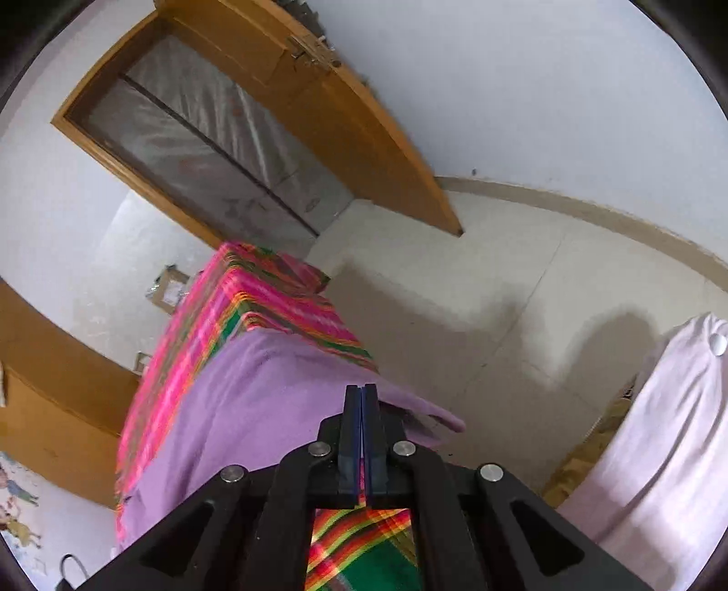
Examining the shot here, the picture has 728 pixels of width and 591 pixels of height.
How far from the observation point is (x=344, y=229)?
5.814 ft

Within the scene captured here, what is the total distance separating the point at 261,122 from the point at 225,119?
0.764 feet

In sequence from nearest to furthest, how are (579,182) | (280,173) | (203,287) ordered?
(203,287)
(579,182)
(280,173)

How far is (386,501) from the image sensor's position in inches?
2.61

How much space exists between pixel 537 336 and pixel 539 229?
0.444 meters

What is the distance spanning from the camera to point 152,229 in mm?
1104

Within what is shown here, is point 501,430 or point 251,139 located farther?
point 251,139

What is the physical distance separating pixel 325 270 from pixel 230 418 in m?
1.522

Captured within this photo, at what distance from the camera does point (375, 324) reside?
1.183m

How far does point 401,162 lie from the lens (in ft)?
2.944

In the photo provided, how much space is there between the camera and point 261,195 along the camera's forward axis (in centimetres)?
158.4

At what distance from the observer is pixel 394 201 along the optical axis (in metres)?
1.356

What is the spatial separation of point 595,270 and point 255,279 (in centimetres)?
96.1

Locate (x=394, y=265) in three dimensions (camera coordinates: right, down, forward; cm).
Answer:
(15.5, -25.5, 128.3)

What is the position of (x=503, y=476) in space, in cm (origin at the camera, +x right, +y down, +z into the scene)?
(4.1, 4.5, 6.3)

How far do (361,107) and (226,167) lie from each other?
109.9cm

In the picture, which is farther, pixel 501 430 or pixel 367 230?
pixel 367 230

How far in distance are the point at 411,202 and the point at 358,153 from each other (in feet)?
1.081

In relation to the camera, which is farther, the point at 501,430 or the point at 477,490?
the point at 501,430

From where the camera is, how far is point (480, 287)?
93.5 centimetres

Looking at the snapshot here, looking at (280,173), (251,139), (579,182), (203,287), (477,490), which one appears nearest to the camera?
(477,490)

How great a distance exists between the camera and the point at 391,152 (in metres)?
0.876

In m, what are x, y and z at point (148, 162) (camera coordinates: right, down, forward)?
(-1.258, -0.929, 1.090)
